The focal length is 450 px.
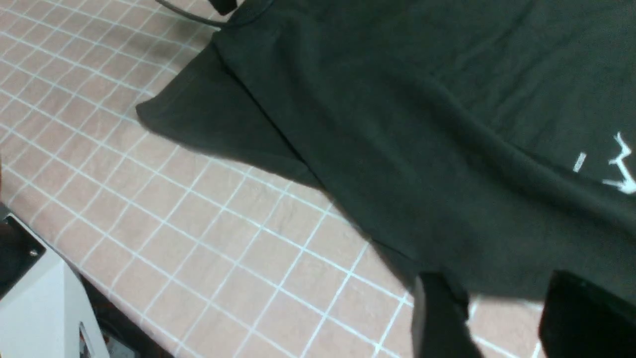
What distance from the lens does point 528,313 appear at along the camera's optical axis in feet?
1.076

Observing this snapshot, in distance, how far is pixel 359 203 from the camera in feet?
1.322

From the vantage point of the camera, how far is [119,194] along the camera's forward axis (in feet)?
1.561

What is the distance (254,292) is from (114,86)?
34.7cm

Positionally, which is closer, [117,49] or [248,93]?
[248,93]

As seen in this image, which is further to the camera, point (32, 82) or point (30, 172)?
point (32, 82)

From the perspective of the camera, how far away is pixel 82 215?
473mm

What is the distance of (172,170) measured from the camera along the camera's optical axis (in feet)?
1.558

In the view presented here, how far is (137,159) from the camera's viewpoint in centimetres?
49.4

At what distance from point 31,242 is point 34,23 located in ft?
1.295

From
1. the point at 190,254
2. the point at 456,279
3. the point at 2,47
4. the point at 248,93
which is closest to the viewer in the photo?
the point at 456,279

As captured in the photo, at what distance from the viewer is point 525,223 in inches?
14.17

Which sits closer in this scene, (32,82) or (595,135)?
(595,135)

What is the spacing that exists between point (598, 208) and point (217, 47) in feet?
1.447

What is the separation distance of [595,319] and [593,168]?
1.089ft

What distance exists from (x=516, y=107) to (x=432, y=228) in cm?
14.5

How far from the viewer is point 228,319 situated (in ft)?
1.242

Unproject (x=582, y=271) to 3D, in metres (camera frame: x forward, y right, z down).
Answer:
(0.332, 0.187, 0.061)

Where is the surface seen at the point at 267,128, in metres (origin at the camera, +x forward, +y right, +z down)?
(0.473, -0.063, -0.062)

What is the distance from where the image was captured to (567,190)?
1.200 feet

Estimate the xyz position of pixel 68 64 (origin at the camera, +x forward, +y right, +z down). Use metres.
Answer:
(0.608, -0.348, -0.165)

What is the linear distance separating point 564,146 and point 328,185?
0.205 m

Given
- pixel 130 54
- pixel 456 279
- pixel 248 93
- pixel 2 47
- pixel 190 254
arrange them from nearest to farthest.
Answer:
pixel 456 279 < pixel 190 254 < pixel 248 93 < pixel 130 54 < pixel 2 47
